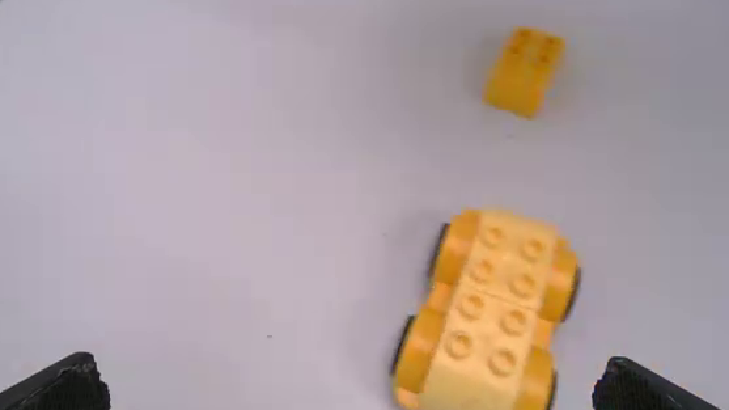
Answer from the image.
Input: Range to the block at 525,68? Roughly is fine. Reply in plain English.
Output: 29 centimeters from the camera.
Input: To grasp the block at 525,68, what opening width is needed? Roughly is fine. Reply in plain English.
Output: 3 centimeters wide.
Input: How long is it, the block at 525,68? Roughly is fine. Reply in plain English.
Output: My estimate is 5 centimeters.
